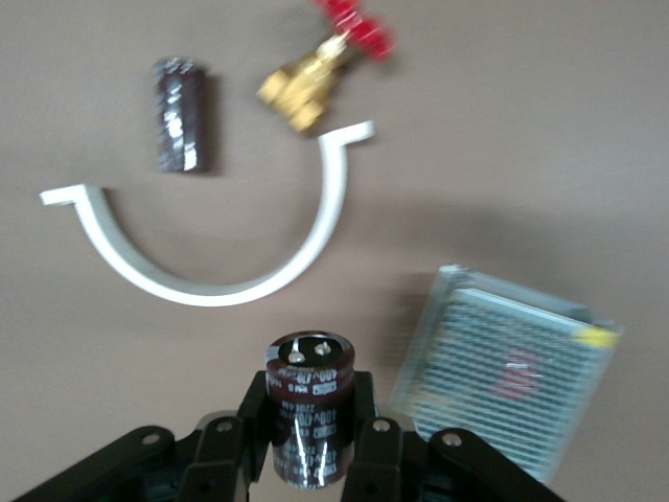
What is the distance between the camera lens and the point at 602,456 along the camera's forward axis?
306mm

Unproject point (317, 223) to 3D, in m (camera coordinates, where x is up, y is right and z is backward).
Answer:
(0.020, -0.013, -0.251)

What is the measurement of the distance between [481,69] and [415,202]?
9.1 centimetres

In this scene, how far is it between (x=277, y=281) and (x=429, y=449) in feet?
0.517

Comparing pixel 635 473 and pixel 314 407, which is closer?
pixel 314 407

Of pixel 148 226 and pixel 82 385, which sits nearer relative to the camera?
pixel 148 226

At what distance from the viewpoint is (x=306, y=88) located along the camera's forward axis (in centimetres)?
22.8

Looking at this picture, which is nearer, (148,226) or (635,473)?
(148,226)

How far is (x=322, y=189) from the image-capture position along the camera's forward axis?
26.3 centimetres

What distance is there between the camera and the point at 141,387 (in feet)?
0.951

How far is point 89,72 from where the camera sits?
0.247 m

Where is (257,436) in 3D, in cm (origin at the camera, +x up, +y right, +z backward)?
(-5.7, -2.5, -12.8)

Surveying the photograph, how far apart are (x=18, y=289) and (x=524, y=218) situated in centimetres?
34.6

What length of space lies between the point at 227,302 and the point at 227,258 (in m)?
0.033

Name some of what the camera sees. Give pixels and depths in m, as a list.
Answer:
- dark maroon electrolytic capacitor (310, 403): 0.130 m

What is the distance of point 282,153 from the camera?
0.848ft

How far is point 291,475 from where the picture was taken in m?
0.135

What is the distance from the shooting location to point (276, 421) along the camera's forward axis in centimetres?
13.6
